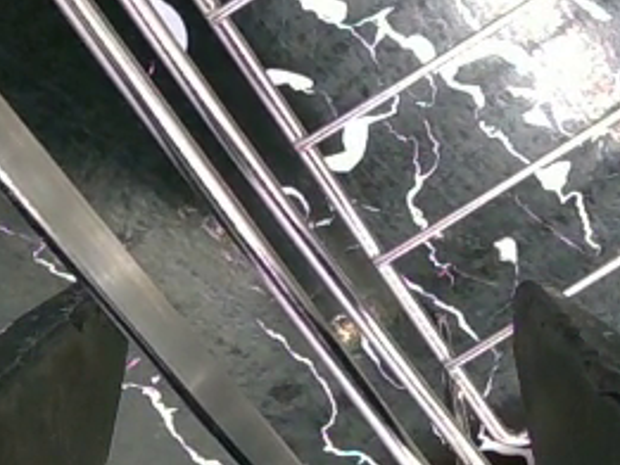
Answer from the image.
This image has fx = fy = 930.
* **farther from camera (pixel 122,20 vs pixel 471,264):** pixel 471,264
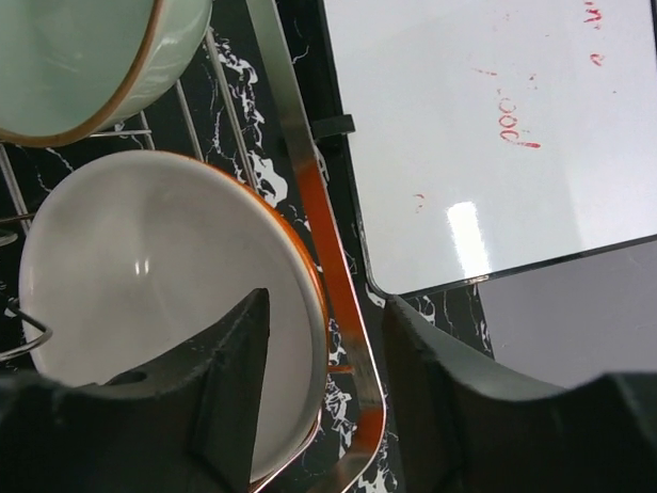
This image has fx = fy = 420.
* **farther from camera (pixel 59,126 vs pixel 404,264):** pixel 404,264
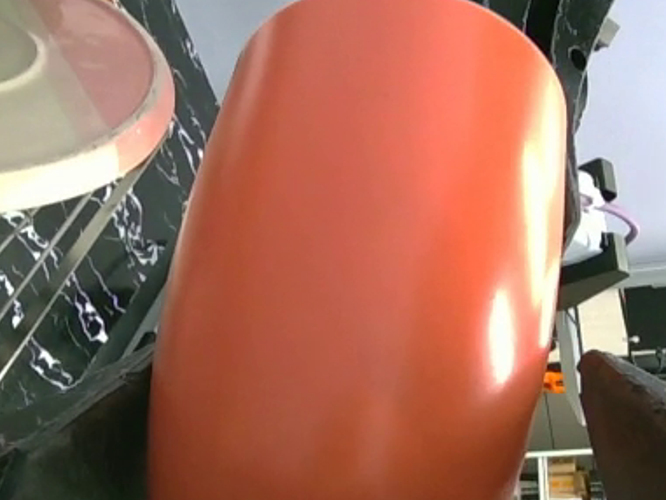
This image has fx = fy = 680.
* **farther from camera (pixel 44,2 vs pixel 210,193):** pixel 44,2
